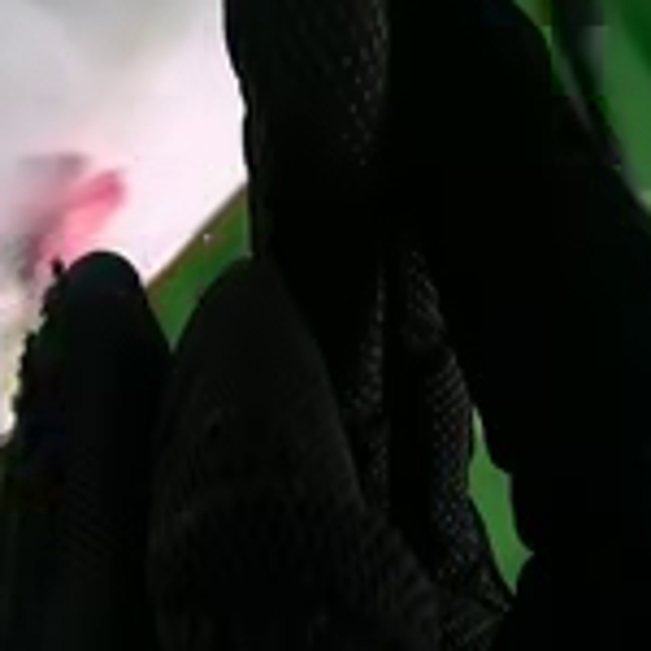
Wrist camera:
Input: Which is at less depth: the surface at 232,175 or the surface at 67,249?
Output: the surface at 67,249
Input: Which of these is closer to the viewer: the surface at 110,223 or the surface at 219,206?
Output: the surface at 110,223
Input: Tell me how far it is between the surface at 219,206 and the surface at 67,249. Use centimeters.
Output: 15.0cm
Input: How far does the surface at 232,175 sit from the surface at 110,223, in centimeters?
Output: 10.9cm
